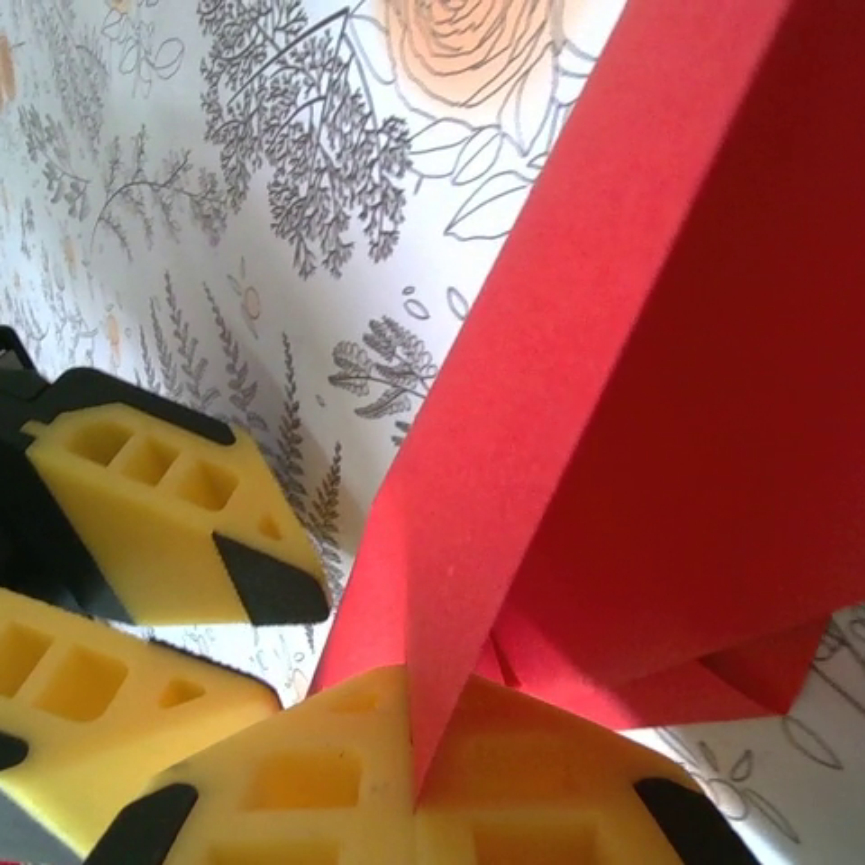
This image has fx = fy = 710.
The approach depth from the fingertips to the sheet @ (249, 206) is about 9.2 cm.
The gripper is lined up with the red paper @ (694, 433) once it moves 2.9 cm right and 4.0 cm up.
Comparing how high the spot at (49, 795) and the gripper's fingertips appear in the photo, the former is lower.
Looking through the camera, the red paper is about 7.4 cm away.
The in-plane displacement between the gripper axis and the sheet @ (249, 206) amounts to 3.5 cm left and 5.1 cm up.
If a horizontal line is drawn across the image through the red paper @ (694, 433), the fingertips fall below it.
